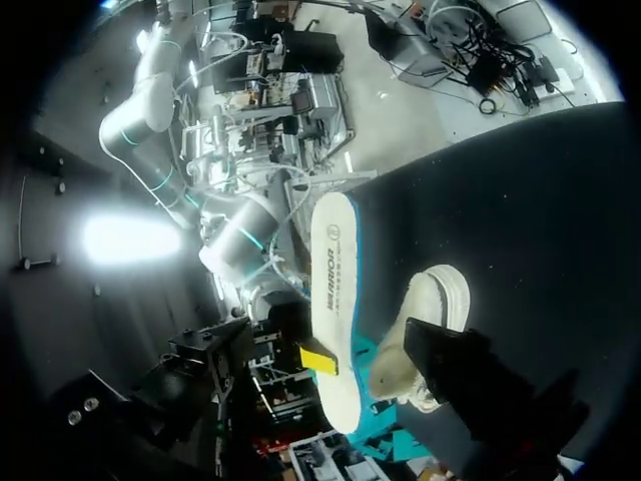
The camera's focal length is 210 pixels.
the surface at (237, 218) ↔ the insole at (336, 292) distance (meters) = 0.293
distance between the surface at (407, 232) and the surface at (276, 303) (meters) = 0.225
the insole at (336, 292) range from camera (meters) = 0.165
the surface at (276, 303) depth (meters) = 0.272
